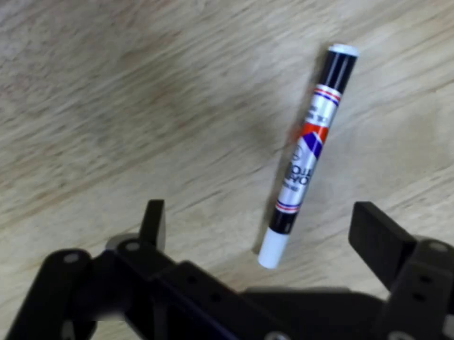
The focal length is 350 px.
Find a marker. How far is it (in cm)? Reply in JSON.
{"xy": [306, 146], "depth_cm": 20.7}
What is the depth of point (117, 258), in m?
0.110
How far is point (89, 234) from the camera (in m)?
0.235
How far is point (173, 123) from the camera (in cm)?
20.9
